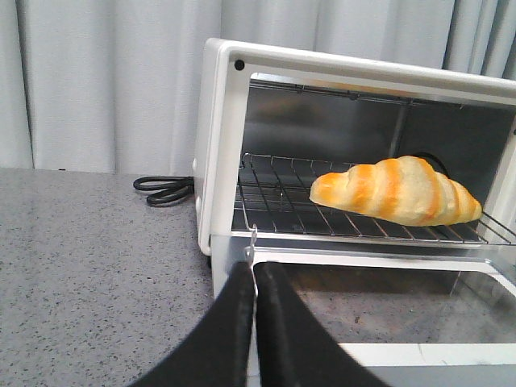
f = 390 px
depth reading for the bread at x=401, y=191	331 mm
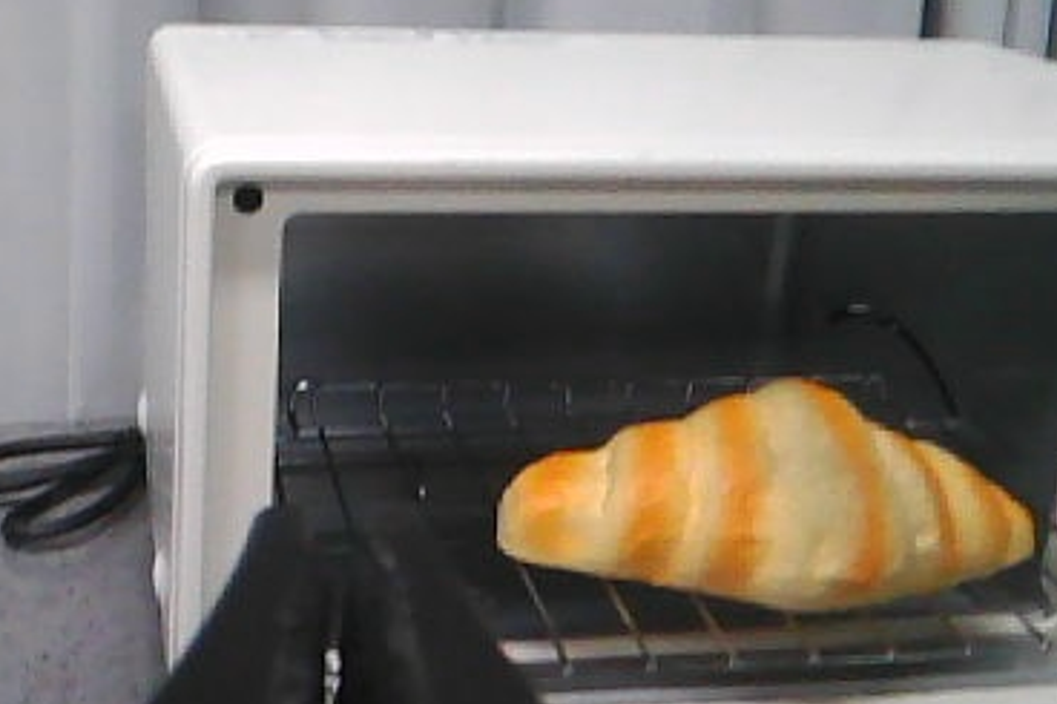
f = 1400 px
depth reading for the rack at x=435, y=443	604 mm
